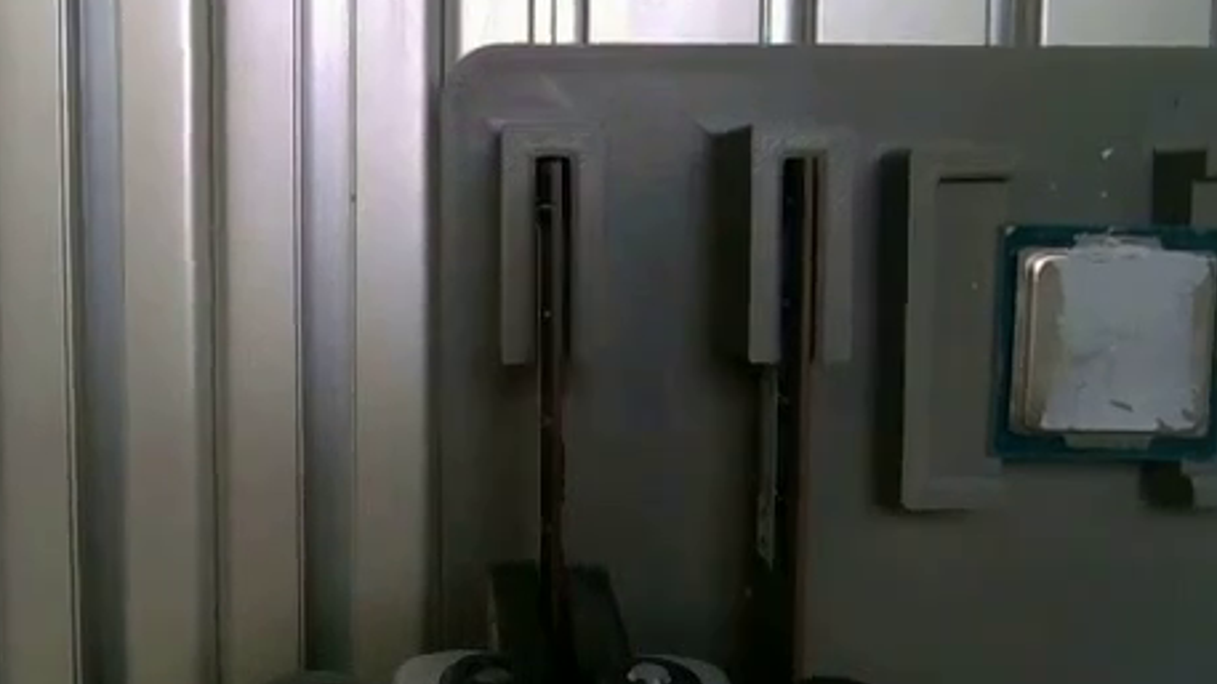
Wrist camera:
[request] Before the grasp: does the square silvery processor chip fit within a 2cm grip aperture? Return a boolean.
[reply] false
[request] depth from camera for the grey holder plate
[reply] approximately 16.9cm
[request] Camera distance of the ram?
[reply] approximately 16.6cm
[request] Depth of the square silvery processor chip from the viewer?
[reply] approximately 16.3cm
